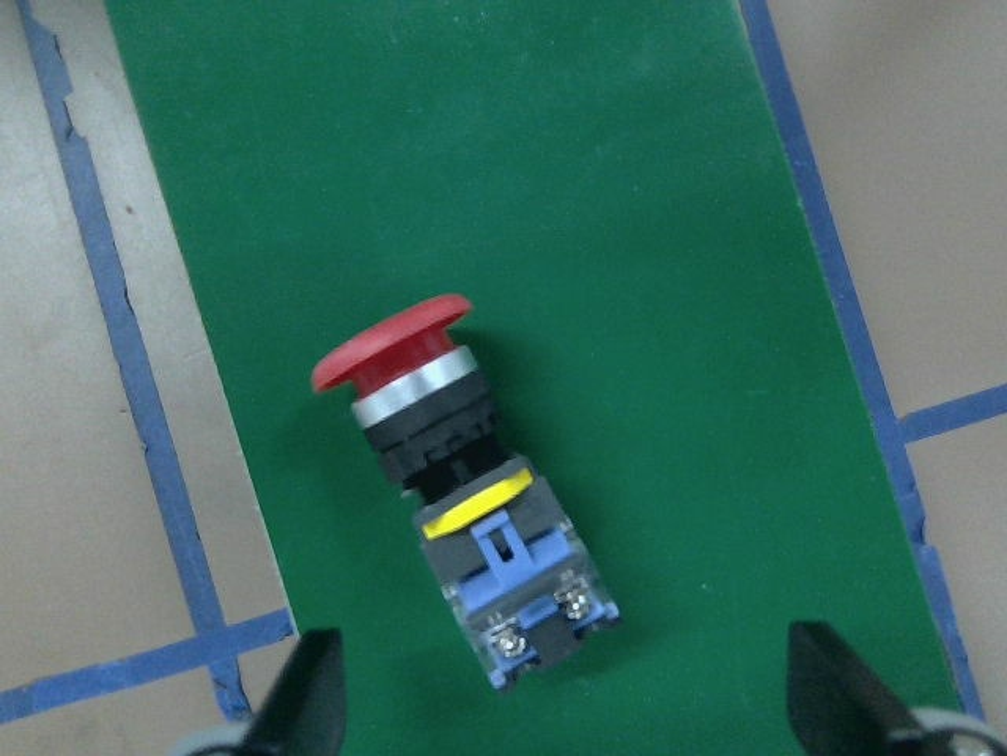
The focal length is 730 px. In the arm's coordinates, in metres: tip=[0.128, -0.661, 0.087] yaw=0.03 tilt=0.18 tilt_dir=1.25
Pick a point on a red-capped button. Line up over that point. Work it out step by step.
Red-capped button: at (403, 342)
Spot straight below the gripper: (561, 647)
Error right in the picture: about -0.033 m
Error up in the picture: about 0.066 m
Picture right, in the arm's axes = (cos(yaw), sin(yaw)) = (cos(0.03), sin(0.03)) = (1.000, 0.030)
Picture up, in the arm's axes = (-sin(yaw), cos(yaw)) = (-0.030, 1.000)
Move = error right * picture right + error up * picture up = -0.033 * (1.000, 0.030) + 0.066 * (-0.030, 1.000) = (-0.035, 0.065) m
Goal = tip + move = (0.128, -0.661) + (-0.035, 0.065) = (0.093, -0.596) m
Distance to move = sqrt((-0.035)^2 + 0.065^2) = 0.074 m
Lined up already (within 0.02 m)? 0.074 >= 0.02, so no
